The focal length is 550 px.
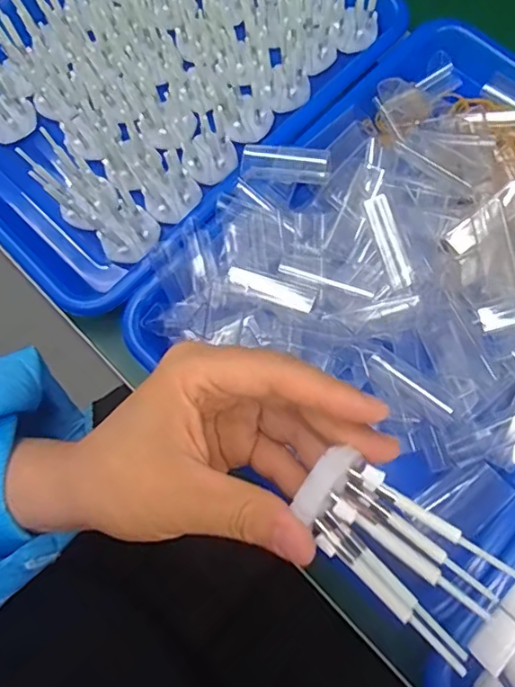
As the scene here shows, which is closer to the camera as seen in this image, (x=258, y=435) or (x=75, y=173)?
(x=258, y=435)

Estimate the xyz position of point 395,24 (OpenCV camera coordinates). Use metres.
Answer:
(0.102, -0.236, 0.378)

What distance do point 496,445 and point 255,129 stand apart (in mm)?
260

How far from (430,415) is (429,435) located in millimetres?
11

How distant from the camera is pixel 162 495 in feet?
0.72

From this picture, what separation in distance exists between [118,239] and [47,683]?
0.830 ft

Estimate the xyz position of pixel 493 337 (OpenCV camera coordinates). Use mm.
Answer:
(138, -4, 321)

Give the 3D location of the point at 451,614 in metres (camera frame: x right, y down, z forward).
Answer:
(0.099, 0.135, 0.300)

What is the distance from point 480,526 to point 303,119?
0.27 meters

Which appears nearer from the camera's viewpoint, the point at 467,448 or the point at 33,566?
the point at 33,566

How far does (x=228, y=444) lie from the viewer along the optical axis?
25.7 cm

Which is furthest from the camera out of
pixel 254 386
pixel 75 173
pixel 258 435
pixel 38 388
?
pixel 75 173

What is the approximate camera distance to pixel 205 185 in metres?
0.38

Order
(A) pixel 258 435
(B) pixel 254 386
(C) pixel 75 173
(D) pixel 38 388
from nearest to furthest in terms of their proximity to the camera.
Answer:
1. (B) pixel 254 386
2. (A) pixel 258 435
3. (D) pixel 38 388
4. (C) pixel 75 173

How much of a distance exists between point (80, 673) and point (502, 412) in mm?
279

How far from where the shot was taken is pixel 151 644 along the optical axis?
0.36m

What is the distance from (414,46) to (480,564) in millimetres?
335

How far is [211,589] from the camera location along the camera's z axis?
1.232 ft

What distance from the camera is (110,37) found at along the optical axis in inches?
15.50

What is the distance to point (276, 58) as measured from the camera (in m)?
0.39

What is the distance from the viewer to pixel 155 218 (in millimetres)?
374

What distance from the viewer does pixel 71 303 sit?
1.159ft

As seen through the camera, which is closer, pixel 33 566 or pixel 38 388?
pixel 33 566
